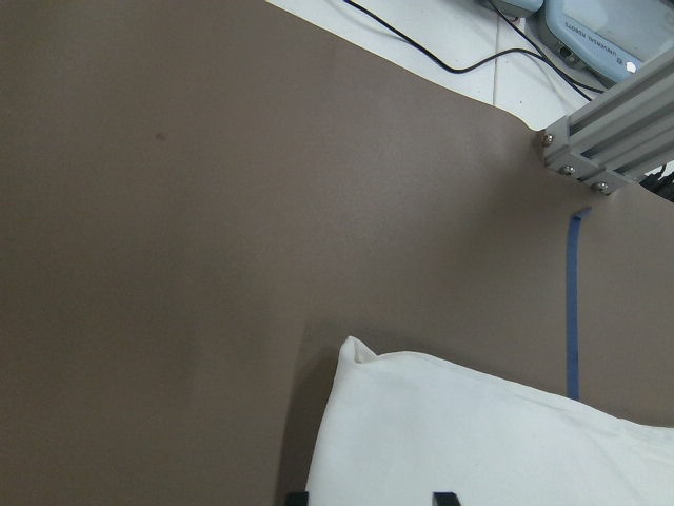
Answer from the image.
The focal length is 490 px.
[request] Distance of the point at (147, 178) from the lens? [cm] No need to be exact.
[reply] 24 cm.
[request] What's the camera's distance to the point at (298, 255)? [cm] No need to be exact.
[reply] 26 cm.
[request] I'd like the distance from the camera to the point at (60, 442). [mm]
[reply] 192 mm.
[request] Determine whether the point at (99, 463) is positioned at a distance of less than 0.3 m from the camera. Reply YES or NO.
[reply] YES.
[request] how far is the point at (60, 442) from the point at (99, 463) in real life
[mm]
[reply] 17 mm.
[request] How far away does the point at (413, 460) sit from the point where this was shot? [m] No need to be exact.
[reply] 0.25 m.
